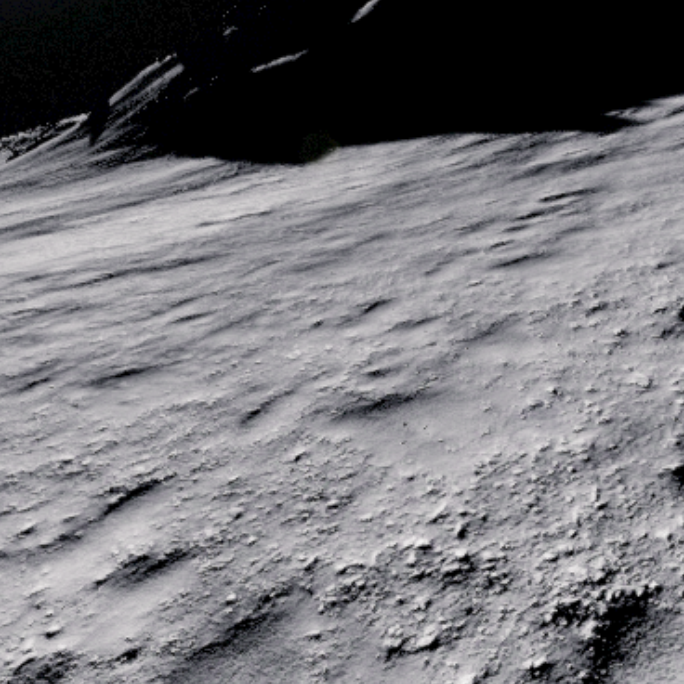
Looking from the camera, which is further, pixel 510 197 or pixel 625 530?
pixel 510 197

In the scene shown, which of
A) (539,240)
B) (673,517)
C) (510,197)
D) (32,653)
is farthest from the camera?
(510,197)

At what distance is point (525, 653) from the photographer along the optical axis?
332cm

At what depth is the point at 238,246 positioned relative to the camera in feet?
47.3

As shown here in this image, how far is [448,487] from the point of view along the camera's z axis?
4.67 meters

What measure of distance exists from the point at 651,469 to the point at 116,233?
18.9 m

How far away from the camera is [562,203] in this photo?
11.3 metres

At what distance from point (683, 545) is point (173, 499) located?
157 inches

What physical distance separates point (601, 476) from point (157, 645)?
123 inches

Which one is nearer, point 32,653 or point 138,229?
point 32,653

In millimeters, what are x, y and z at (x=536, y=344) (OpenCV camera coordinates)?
(2151, 4, 6355)

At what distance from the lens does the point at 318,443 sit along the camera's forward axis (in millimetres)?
5717

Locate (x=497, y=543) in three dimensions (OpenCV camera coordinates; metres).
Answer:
(1.05, 1.30, 4.04)

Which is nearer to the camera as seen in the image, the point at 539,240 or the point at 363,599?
the point at 363,599

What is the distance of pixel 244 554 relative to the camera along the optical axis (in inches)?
183

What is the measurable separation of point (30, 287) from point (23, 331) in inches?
159

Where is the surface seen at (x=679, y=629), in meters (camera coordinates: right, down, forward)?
(1.79, 1.49, 3.16)

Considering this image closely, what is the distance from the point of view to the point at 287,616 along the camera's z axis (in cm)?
403

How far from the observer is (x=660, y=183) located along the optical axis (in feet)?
35.7

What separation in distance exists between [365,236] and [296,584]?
30.1 feet

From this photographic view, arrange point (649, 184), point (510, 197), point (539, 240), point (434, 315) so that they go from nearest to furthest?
point (434, 315) < point (539, 240) < point (649, 184) < point (510, 197)

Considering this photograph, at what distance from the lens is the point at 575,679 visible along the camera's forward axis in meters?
3.11

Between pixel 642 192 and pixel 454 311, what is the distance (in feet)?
19.0
